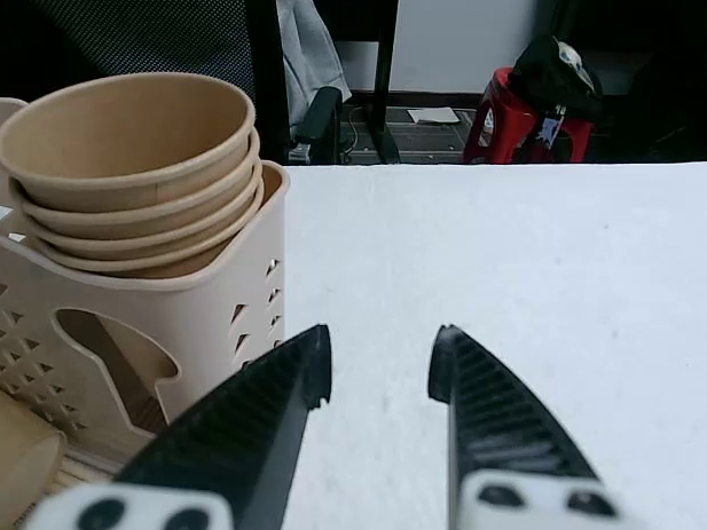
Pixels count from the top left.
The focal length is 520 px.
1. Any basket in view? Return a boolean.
True
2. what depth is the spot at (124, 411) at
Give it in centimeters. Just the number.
21.8
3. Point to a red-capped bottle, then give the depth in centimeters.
Red-capped bottle not found.
